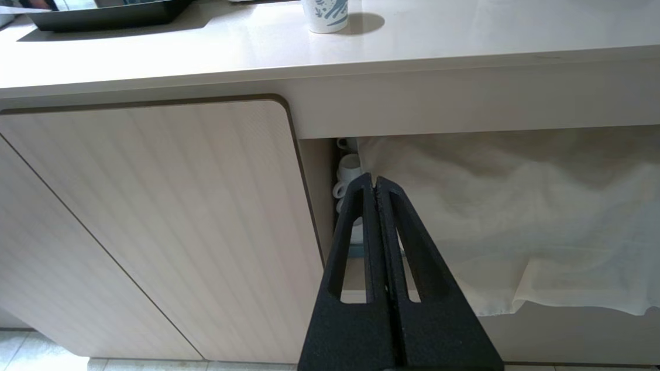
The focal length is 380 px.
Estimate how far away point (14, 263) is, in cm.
78.1
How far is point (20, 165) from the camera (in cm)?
57.1
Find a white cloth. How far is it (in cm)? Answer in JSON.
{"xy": [567, 212], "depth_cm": 70.4}
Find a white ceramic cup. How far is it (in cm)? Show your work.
Position in the image: (318, 11)
Endpoints: (303, 11), (347, 11)
Apparent span = 347 - 303 = 44 px
Real span ~ 5.5 cm
Depth = focal length * real span / apparent span = 380 * 5.5 / 44 = 47.5 cm
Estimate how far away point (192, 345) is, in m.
1.024
